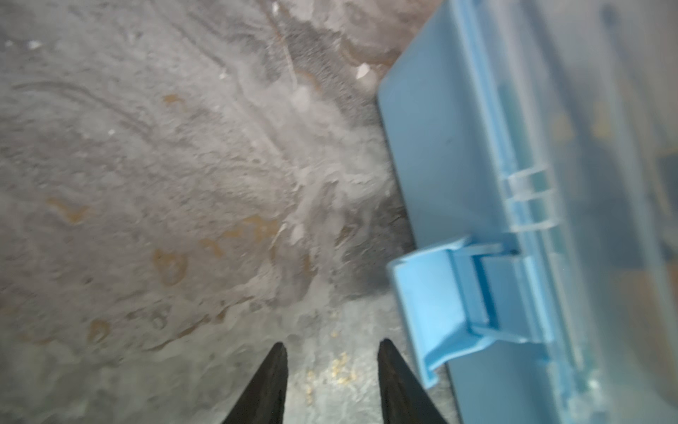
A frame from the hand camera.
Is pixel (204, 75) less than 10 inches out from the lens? Yes.
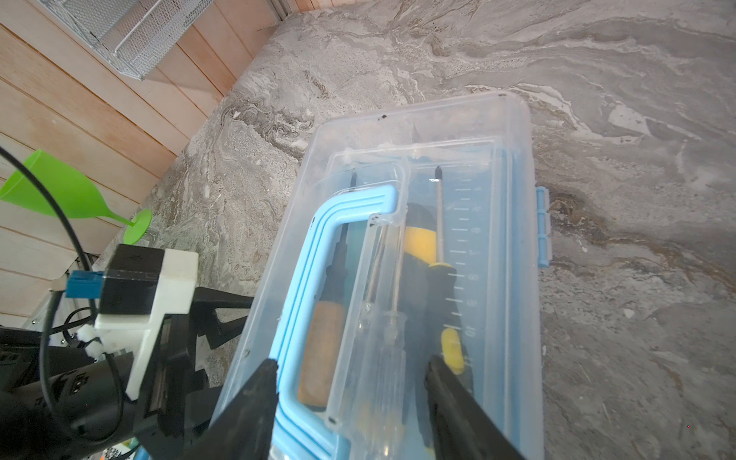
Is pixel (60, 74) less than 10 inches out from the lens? No.
